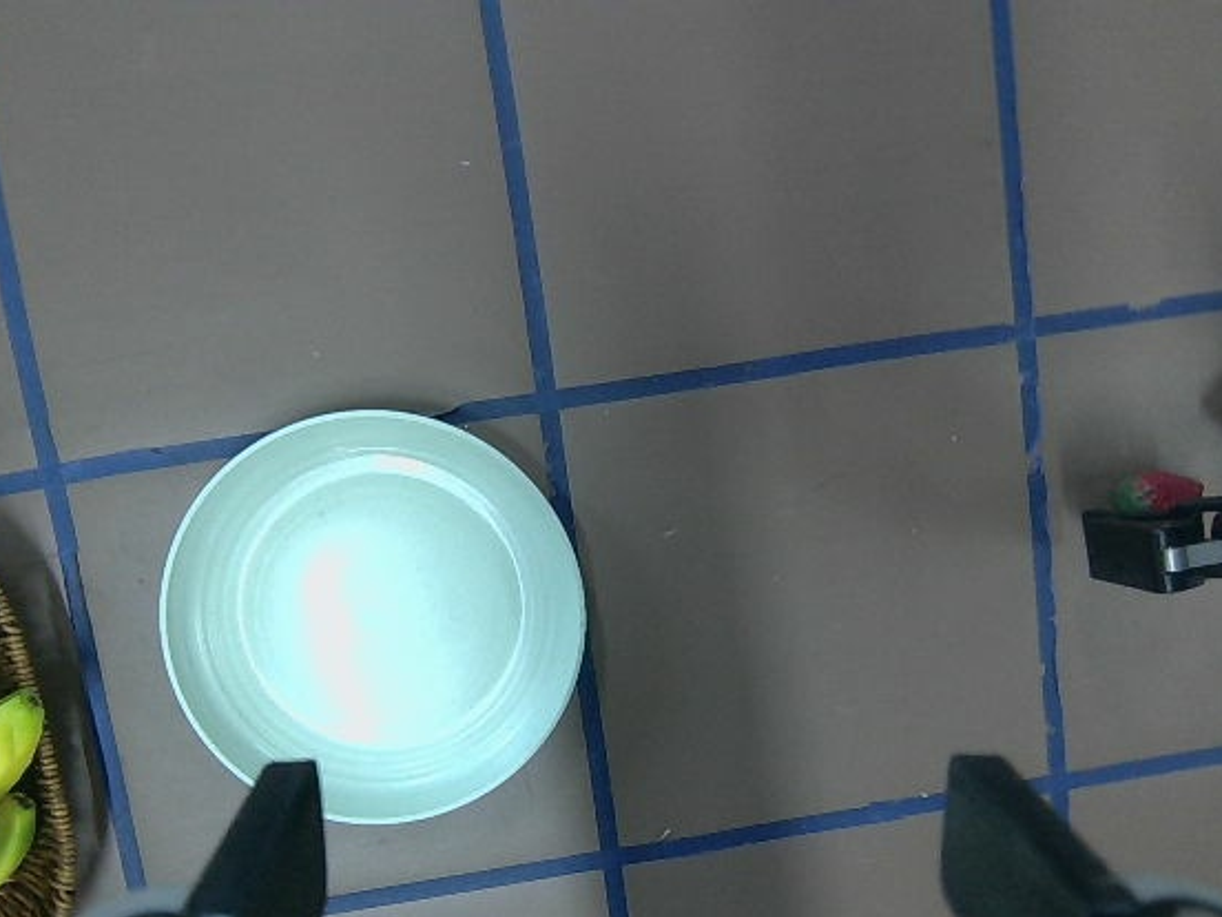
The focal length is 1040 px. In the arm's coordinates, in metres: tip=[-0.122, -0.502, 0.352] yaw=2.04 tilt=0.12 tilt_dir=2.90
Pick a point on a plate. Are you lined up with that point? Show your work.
Plate: at (375, 592)
Going straight down, the gripper lands at: (543, 531)
Offset right in the picture ≈ -0.081 m
Offset up in the picture ≈ -0.030 m
Picture right, in the arm's axes = (cos(yaw), sin(yaw)) = (cos(2.04), sin(2.04)) = (-0.452, 0.892)
Picture up, in the arm's axes = (-sin(yaw), cos(yaw)) = (-0.892, -0.452)
Move = offset right × picture right + offset up × picture up = -0.081 × (-0.452, 0.892) + (-0.030) × (-0.892, -0.452) = (0.063, -0.059) m
Target = tip + move = (-0.122, -0.502) + (0.063, -0.059) = (-0.059, -0.561) m
Length of the move = √(0.063² + (-0.059)²) = 0.086 m
Lined up (within 0.02 m)? 0.086 ≥ 0.02, so no
